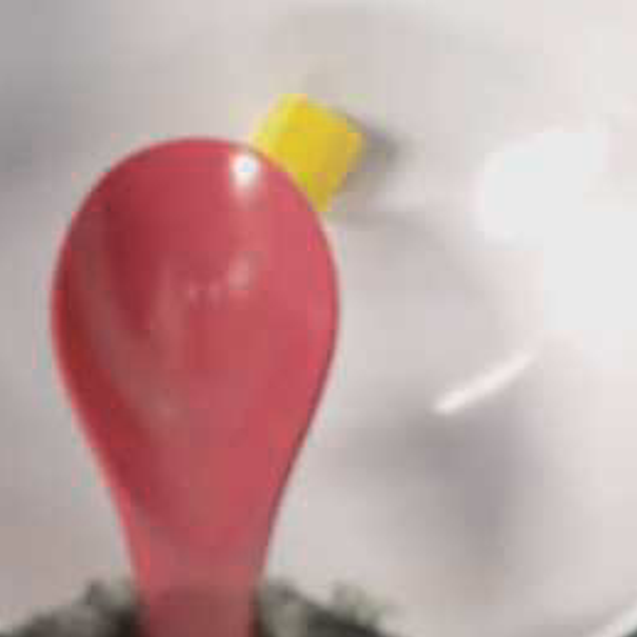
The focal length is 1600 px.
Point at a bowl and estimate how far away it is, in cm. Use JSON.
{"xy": [623, 306], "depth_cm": 23.1}
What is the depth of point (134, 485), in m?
0.172
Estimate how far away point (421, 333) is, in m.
0.243
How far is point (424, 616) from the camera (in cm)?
21.1
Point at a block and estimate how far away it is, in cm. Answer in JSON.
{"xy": [308, 143], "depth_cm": 22.8}
